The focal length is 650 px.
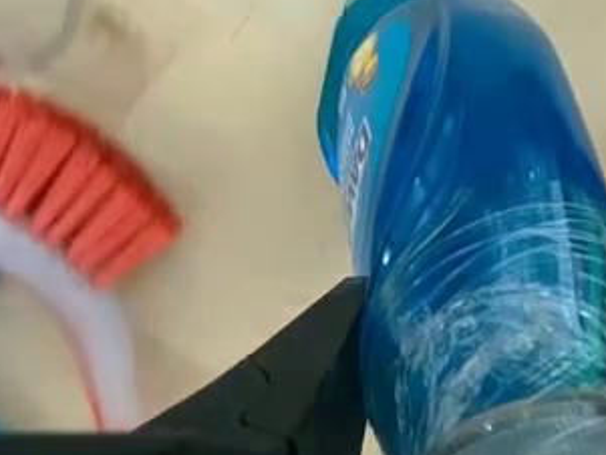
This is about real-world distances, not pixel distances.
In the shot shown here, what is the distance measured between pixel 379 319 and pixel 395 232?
1.2cm

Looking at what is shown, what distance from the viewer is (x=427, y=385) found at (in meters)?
0.07

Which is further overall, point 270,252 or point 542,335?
point 270,252

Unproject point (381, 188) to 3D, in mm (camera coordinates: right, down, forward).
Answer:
(12, -6, 98)

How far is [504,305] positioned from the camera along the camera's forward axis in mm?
74

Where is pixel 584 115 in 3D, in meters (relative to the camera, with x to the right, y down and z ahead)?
(0.096, -0.038, 0.207)

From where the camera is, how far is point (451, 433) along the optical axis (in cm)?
6.9

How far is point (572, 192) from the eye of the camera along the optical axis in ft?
0.27

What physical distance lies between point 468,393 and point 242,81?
0.16 m

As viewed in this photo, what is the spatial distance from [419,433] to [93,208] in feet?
0.51

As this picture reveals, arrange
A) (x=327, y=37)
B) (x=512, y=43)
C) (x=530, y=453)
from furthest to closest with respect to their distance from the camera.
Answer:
(x=327, y=37) > (x=512, y=43) > (x=530, y=453)

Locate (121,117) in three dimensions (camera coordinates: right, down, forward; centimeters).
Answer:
(-5.6, -3.5, 21.7)

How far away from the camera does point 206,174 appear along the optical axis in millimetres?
219

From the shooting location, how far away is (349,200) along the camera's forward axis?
0.376 ft

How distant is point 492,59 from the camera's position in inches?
3.73

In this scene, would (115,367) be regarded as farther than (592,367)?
Yes

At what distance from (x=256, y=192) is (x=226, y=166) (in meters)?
0.01

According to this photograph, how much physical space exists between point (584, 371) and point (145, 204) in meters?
0.16

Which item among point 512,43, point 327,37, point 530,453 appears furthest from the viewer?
point 327,37

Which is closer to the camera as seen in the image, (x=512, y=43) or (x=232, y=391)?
(x=232, y=391)

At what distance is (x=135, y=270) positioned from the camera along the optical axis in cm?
22.5

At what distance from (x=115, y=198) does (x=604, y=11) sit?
0.17m

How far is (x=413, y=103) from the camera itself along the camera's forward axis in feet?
0.32
